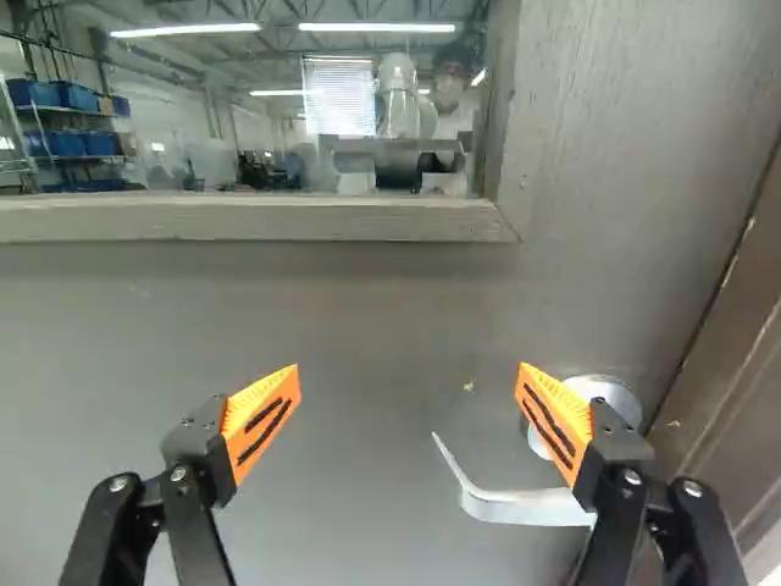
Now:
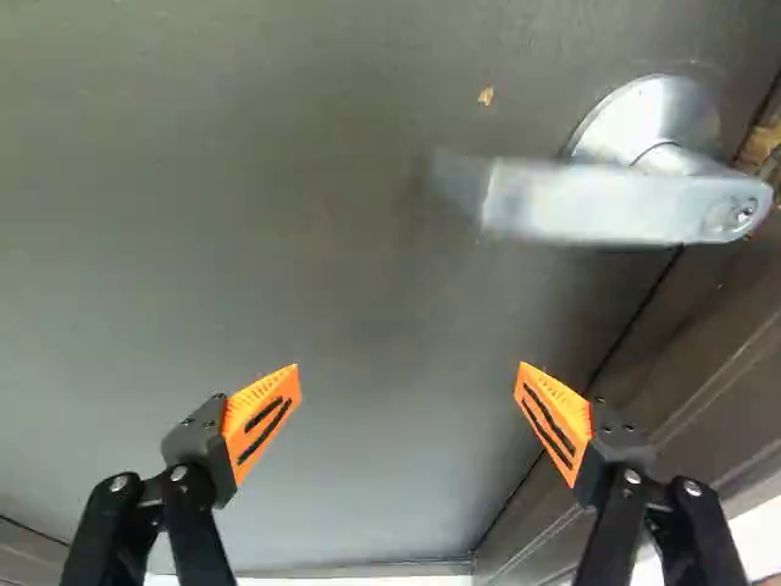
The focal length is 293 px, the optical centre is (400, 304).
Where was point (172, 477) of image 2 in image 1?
on the gripper
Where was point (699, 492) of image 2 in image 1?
on the gripper
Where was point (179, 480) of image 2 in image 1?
on the gripper
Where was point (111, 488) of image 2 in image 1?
on the gripper
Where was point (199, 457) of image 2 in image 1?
on the gripper
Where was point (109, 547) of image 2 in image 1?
on the gripper
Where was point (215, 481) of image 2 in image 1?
on the gripper
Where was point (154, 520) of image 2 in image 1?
on the gripper
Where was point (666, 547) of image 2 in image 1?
on the gripper
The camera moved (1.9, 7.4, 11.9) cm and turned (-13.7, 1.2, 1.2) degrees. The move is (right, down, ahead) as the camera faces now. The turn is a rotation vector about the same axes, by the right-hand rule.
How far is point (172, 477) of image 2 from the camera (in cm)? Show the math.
Match in image 1: it moves with the camera, so can't triangulate
Depth by eye ≈ 10.1 cm
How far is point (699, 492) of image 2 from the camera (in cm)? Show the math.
Match in image 1: it moves with the camera, so can't triangulate
Depth by eye ≈ 9.6 cm
